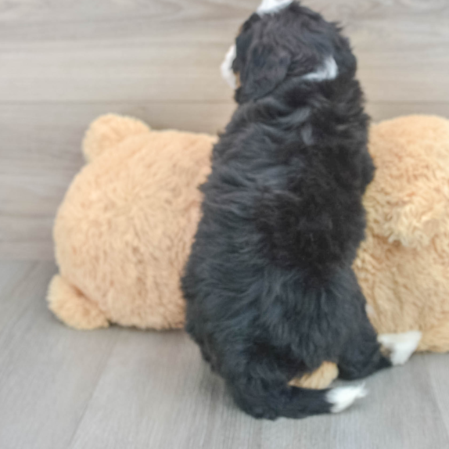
> Depth of the stuffed animal at 396,264 from the viewer, in centimeters?
65.8
> the surface at 253,120 further than 30cm from cam
(Y/N)
Y.
> Checking: how far is the black puppy at 288,223 from my camera right now, in centimeters?
57.2
> what depth is the surface at 128,1 at
In centimeters, please.
73.6
> In this picture, how far from the camera is the surface at 399,180, in centimeters?
64.0
> How far would I have to move to get from the black puppy at 288,223 to the stuffed animal at 396,264 in a straight line, in centimeters?
13.5
> What's the depth to the surface at 201,288, in centimeters?
59.0
